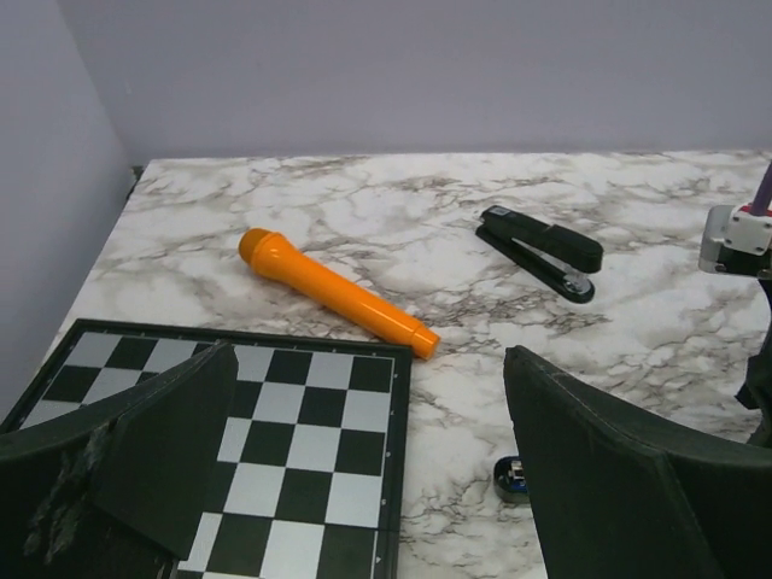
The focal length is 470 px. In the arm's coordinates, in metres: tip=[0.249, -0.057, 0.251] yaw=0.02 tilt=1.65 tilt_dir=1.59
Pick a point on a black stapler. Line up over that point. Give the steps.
Black stapler: pixel (556, 253)
Where the gripper would land: (377, 561)
Gap right in the image ≈ 0.179 m
Gap up in the image ≈ 0.278 m
Image right, in the arm's axes = (cos(yaw), sin(yaw)) = (cos(0.02), sin(0.02)) = (1.000, 0.020)
Image up, in the arm's axes = (-sin(yaw), cos(yaw)) = (-0.020, 1.000)
Move = gap right * image right + gap up * image up = 0.179 * (1.000, 0.020) + 0.278 * (-0.020, 1.000) = (0.173, 0.282) m
Target = tip + move = (0.249, -0.057) + (0.173, 0.282) = (0.422, 0.225) m
Length of the move = sqrt(0.173^2 + 0.282^2) = 0.331 m
Lined up to begin with (within 0.02 m)? 0.331 >= 0.02, so no
